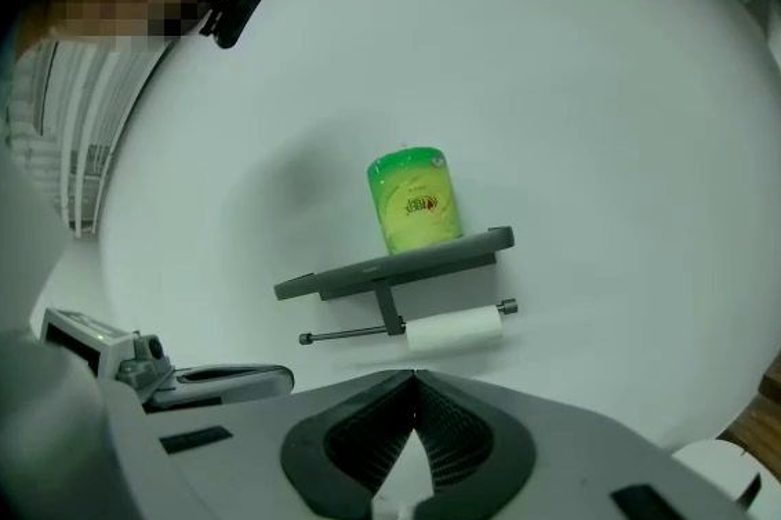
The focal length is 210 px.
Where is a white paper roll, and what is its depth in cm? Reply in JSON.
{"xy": [462, 328], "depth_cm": 21.6}
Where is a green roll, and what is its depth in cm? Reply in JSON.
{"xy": [410, 182], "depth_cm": 19.6}
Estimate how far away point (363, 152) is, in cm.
28.8
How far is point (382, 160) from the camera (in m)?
0.198
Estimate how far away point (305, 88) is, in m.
0.285
